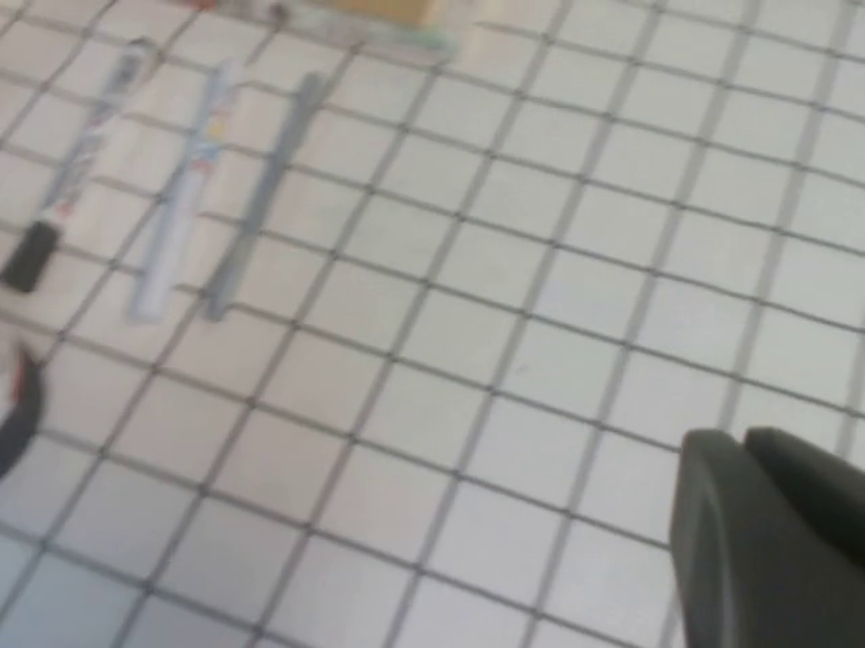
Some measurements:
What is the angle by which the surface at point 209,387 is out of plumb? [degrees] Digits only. 90
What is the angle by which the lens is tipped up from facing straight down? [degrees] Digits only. 29
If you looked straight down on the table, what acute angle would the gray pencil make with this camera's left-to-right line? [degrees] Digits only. 75
